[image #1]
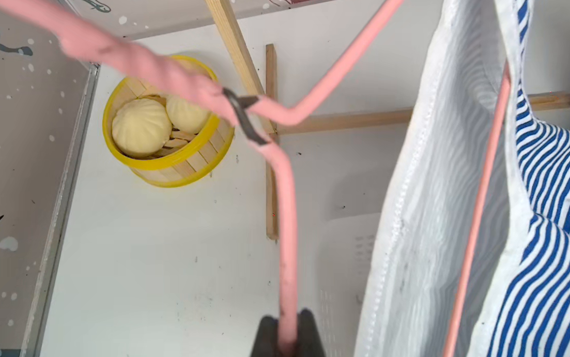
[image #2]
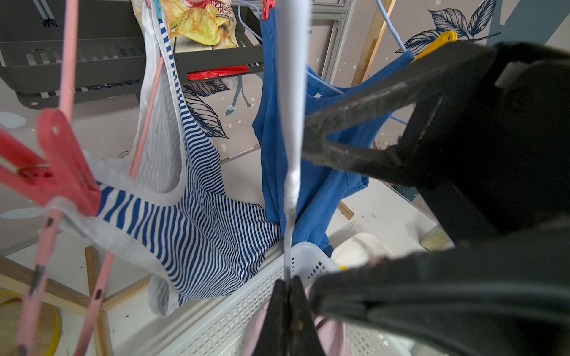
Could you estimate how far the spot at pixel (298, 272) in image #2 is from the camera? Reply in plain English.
The scene depth at the spot at pixel (298, 272) in image #2 is 443 mm.
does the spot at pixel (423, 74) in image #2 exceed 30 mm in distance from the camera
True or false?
true
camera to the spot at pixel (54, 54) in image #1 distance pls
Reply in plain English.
The scene depth at the spot at pixel (54, 54) in image #1 is 562 mm.
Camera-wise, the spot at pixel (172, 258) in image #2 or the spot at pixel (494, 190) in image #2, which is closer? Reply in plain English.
Of the spot at pixel (172, 258) in image #2 and the spot at pixel (494, 190) in image #2, the lower depth value goes to the spot at pixel (494, 190) in image #2.
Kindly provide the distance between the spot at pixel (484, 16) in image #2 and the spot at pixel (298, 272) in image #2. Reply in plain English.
A string stretched from the spot at pixel (484, 16) in image #2 to the spot at pixel (298, 272) in image #2 would measure 696 mm.
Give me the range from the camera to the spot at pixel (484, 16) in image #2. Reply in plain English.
From the look of it, the spot at pixel (484, 16) in image #2 is 463 mm from the camera.
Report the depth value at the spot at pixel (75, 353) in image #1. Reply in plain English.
Seen from the camera, the spot at pixel (75, 353) in image #1 lies at a depth of 415 mm.
